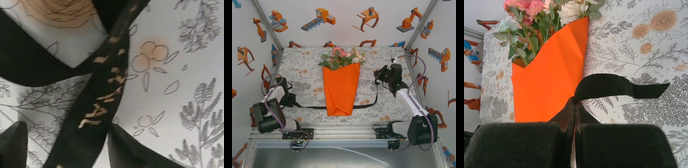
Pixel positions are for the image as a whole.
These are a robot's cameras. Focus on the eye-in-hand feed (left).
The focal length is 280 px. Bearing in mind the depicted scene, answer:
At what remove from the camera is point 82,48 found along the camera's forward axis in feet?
0.410

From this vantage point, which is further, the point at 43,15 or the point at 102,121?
the point at 102,121

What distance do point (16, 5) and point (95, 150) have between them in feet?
0.298

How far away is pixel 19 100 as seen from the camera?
135mm

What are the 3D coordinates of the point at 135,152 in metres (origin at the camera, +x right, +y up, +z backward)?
(0.008, -0.024, -0.100)

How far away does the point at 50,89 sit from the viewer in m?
0.134

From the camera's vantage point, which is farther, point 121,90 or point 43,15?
point 121,90

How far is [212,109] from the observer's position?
15.7cm

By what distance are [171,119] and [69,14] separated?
8.1 cm

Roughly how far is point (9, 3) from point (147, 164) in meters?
0.081

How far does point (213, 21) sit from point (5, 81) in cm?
9.8

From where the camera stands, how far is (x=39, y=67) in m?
0.125

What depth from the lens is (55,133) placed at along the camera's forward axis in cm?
15.1

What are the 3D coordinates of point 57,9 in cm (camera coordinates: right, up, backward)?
(-2.3, 3.1, -11.3)

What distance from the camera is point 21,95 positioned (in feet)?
0.438

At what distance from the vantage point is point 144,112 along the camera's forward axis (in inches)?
5.97

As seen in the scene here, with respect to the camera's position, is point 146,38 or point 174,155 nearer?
point 146,38
